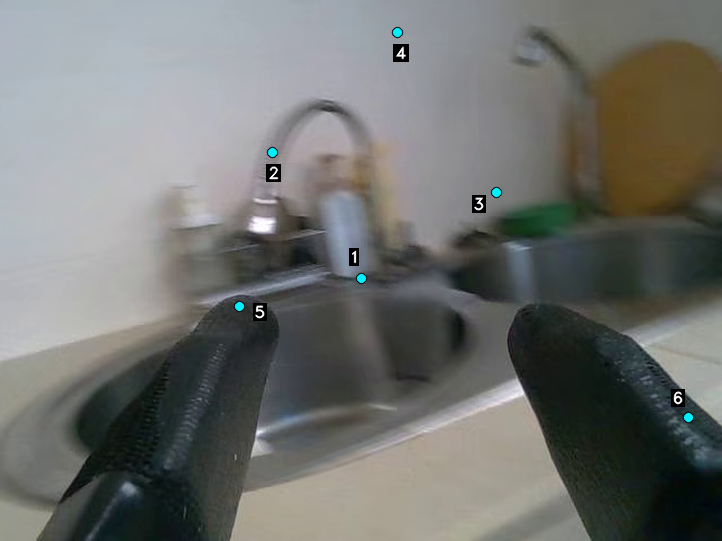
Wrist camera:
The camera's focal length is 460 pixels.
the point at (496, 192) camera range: 85.5 centimetres.
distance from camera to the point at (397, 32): 77.8 centimetres.
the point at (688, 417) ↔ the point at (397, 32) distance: 83.5 centimetres.
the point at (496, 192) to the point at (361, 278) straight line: 34.5 centimetres.
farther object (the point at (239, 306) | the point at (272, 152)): The point at (272, 152).
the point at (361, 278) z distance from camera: 68.1 centimetres.
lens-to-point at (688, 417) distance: 6.0 centimetres.
